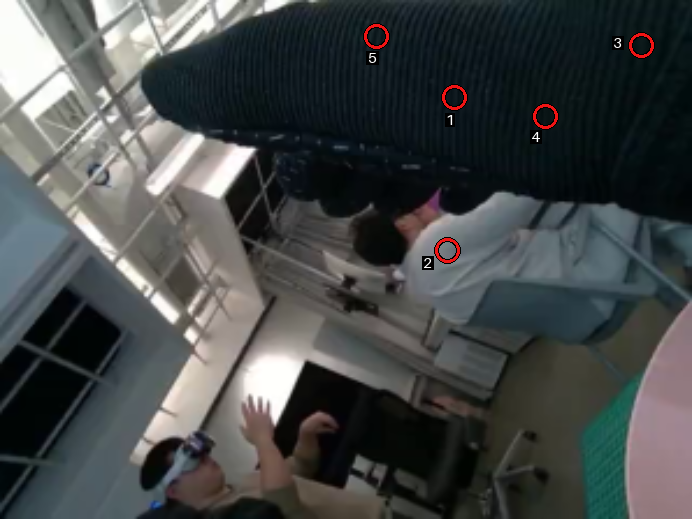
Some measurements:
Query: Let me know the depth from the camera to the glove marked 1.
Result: 6.5 centimeters
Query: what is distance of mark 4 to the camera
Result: 6.1 centimeters
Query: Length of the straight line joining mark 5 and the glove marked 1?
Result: 1.6 centimeters
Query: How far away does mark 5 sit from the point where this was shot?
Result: 6.8 centimeters
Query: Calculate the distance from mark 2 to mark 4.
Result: 106.4 centimeters
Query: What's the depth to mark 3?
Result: 5.3 centimeters
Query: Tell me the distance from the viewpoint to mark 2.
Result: 109.9 centimeters
